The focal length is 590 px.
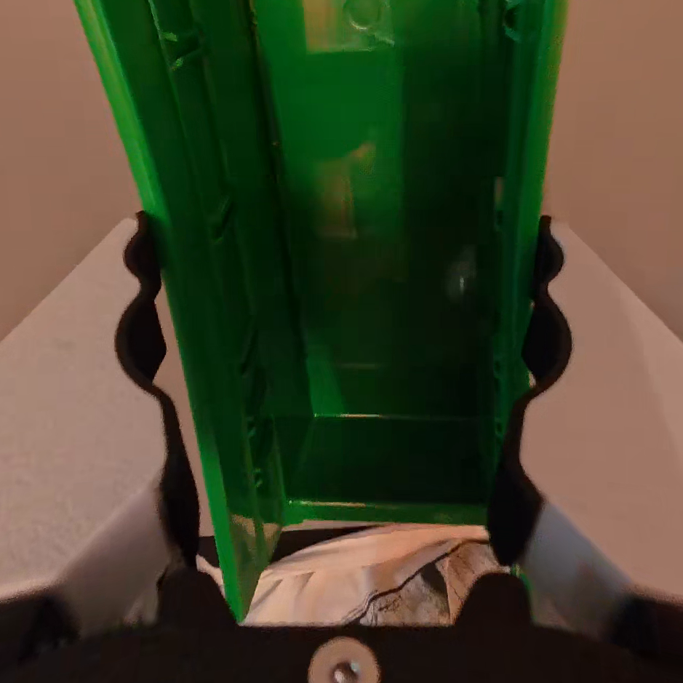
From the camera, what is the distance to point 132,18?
0.386ft

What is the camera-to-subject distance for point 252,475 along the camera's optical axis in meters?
0.199

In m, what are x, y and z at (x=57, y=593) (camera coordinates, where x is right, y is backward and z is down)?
(-0.029, -0.064, 0.025)

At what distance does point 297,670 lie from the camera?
0.178 feet

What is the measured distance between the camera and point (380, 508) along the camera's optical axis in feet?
0.764

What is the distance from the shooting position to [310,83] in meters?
0.184

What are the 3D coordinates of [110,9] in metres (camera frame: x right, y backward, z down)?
(-0.046, -0.110, -0.067)

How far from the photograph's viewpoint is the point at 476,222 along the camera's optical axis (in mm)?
202

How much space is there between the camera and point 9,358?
0.296 feet

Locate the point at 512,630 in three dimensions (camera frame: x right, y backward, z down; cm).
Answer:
(1.6, -5.7, 2.6)

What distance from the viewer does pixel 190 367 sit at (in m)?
0.151

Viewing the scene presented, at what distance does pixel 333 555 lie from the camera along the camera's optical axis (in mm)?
508
